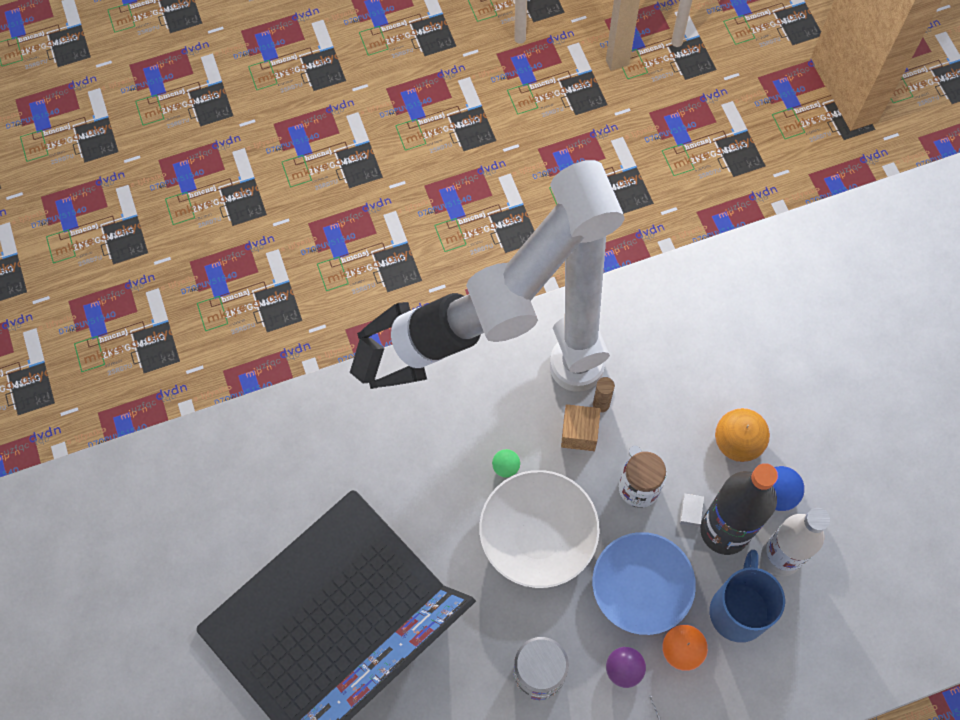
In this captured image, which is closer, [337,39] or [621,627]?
[621,627]

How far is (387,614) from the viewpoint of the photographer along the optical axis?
5.939ft

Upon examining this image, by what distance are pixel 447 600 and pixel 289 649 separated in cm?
25.3

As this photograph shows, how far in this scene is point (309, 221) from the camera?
2.85 m

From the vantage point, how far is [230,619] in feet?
5.94

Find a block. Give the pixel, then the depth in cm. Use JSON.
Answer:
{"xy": [366, 360], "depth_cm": 163.0}

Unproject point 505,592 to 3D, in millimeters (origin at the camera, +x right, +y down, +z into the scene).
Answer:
(38, 342, 1831)

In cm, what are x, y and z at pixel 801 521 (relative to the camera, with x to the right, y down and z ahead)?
(43.0, 21.6, 166.3)

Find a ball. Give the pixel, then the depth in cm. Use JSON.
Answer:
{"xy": [506, 463], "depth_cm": 185.9}

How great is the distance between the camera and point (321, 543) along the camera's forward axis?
6.068ft

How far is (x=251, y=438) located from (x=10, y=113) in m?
1.48

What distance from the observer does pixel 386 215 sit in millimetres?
2854

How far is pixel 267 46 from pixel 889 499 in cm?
188.6

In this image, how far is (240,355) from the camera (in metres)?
2.73

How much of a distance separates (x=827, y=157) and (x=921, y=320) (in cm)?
100.7

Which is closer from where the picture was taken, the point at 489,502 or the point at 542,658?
the point at 542,658

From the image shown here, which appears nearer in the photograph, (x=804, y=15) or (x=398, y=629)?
(x=398, y=629)

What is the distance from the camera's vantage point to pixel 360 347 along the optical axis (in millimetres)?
1636

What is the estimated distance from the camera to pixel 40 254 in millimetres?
2831
